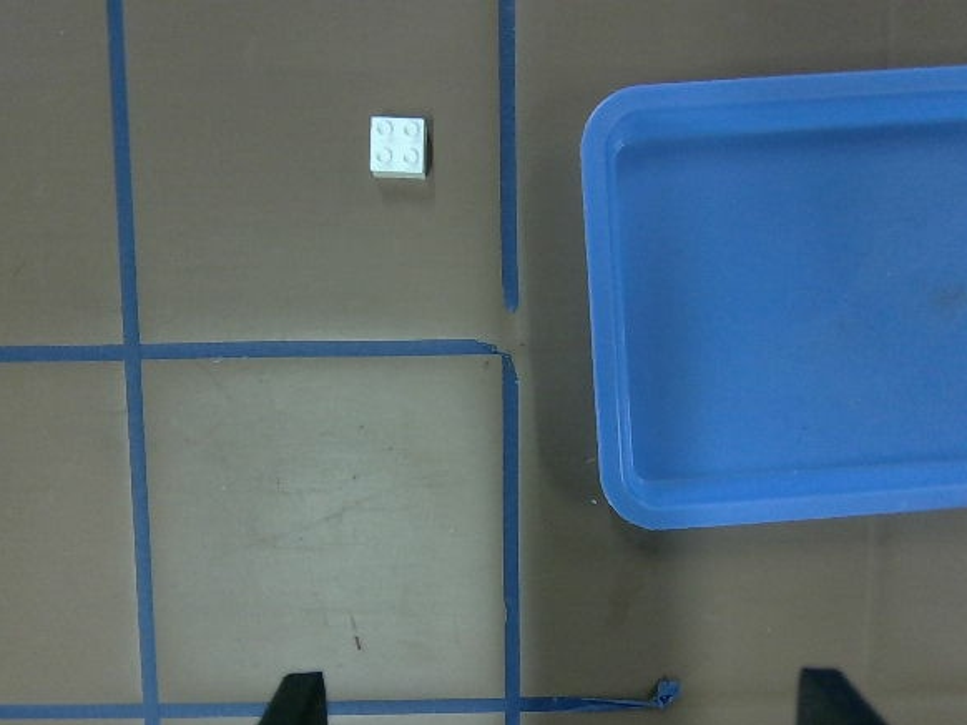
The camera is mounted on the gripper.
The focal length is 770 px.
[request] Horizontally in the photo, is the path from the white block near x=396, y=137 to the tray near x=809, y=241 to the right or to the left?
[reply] right
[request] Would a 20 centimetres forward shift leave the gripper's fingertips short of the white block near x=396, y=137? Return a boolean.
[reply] true
